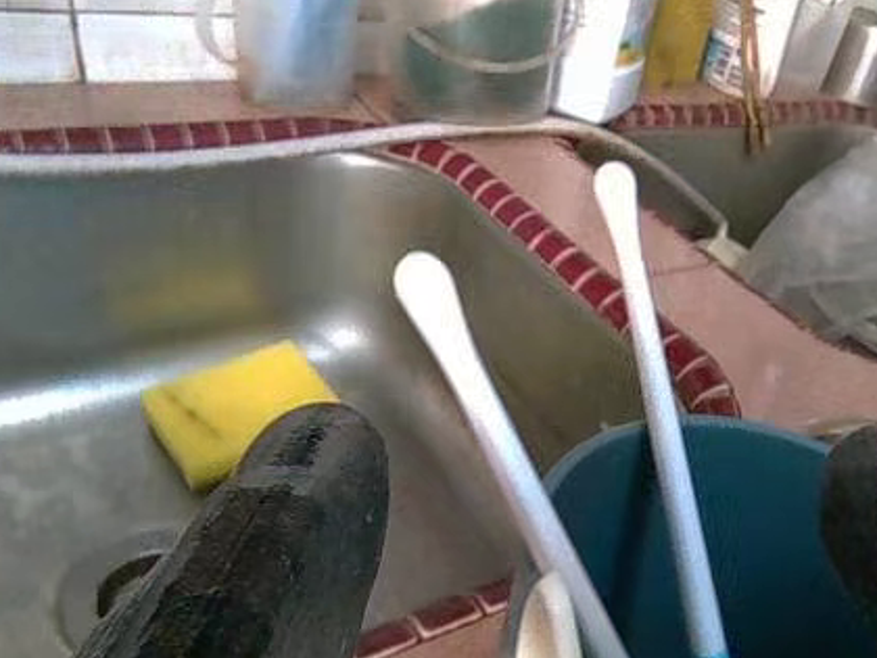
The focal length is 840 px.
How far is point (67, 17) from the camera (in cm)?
45.1
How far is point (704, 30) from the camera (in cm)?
65.9
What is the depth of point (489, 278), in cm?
45.9
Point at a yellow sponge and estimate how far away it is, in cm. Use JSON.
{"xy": [243, 410], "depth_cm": 47.4}
